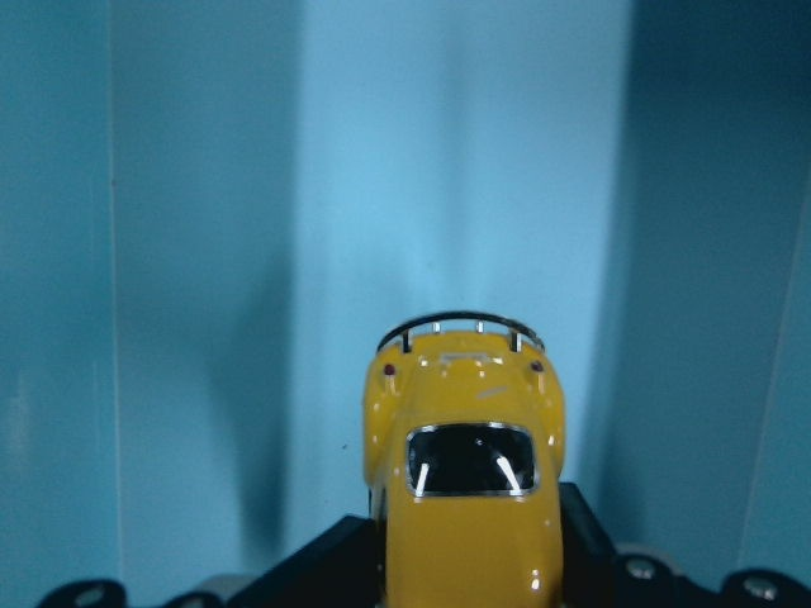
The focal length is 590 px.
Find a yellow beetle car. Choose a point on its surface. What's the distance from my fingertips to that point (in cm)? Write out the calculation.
Where the fingertips would meet: pixel (451, 516), depth ≈ 16.0 cm
Yellow beetle car: pixel (463, 399), depth ≈ 13.3 cm
Forward = object depth - fingertip depth = 13.3 - 16.0 = -2.7 cm
Right of the fingertips ≈ 0.1 cm
Down from the fingertips ≈ -3.6 cm
Total distance = √(forward² + right² + down²) = √((-2.7)² + 0.1² + (-3.6)²) = 4.5 cm
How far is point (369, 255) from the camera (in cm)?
18.9
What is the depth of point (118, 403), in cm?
19.8
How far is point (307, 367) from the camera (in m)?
0.20
